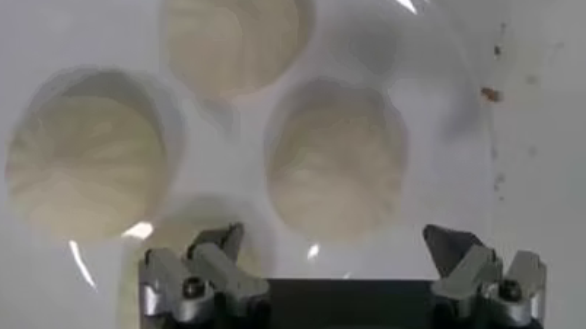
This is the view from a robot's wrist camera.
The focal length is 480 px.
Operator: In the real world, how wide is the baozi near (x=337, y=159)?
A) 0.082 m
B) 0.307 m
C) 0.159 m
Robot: A)
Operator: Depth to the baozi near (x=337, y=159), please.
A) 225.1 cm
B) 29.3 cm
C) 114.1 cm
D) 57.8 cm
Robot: B)
